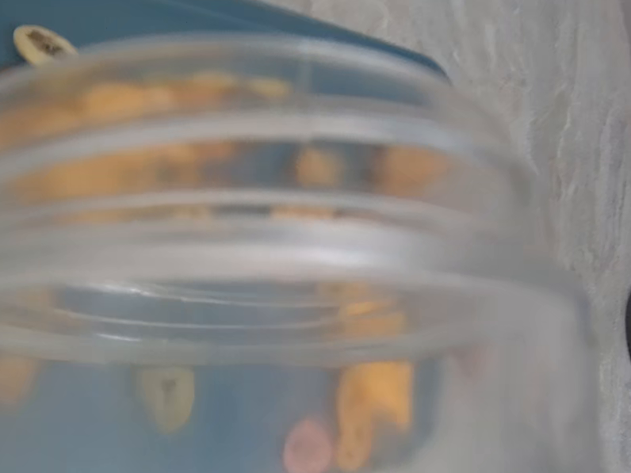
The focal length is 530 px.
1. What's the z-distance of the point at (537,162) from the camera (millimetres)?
532 millimetres.
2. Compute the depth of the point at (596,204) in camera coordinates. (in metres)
That's 0.593 metres.
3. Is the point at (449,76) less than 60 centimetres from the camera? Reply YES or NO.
YES.
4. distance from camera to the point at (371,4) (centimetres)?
The depth is 41.9 centimetres.
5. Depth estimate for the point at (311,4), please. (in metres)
The depth is 0.375 metres.
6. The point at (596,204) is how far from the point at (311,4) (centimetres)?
Close to 36.8 centimetres.
